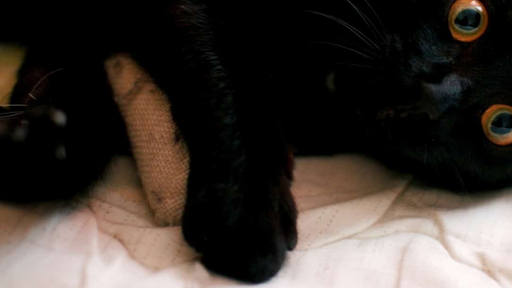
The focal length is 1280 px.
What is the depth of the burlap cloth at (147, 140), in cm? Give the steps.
Endpoints: (126, 56), (178, 226)
Physical size ≈ 6.8 cm
Size in the image = √((178 − 126)² + (226 − 56)²) = 178 px
Distance = focal length × physical size ÷ size in the image = 1280 × 6.8 ÷ 178 = 48.9 cm
